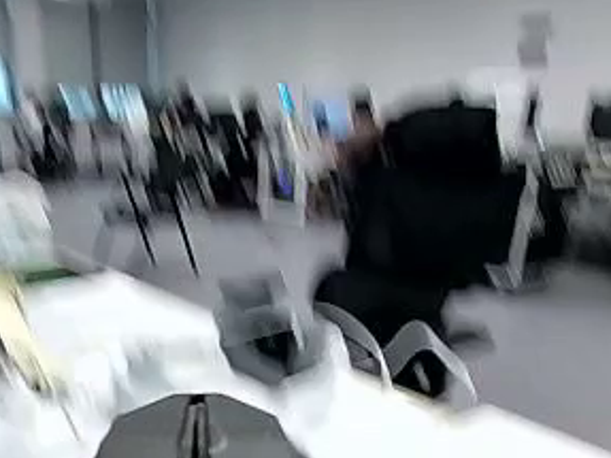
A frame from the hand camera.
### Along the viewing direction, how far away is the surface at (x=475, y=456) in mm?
679 millimetres

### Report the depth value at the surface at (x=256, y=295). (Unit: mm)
849 millimetres

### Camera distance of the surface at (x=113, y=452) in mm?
72 millimetres

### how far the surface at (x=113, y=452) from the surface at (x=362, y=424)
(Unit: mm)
688 millimetres

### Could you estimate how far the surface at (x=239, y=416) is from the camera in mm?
82 millimetres

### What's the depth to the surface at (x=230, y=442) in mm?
76 millimetres

